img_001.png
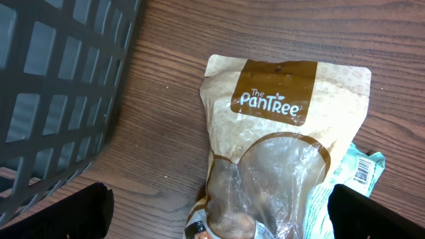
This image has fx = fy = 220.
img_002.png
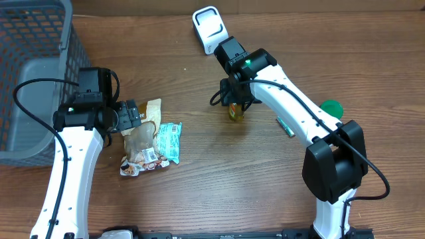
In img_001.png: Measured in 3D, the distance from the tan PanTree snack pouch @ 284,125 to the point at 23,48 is 184mm.
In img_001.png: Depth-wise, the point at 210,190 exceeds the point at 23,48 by 118mm.
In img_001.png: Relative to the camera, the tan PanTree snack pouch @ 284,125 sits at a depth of 195mm.
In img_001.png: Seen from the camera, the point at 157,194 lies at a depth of 260mm.
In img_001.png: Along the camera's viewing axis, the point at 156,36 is 249mm out.
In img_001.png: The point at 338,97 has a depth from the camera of 184mm.
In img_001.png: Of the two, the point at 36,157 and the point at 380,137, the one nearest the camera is the point at 36,157.
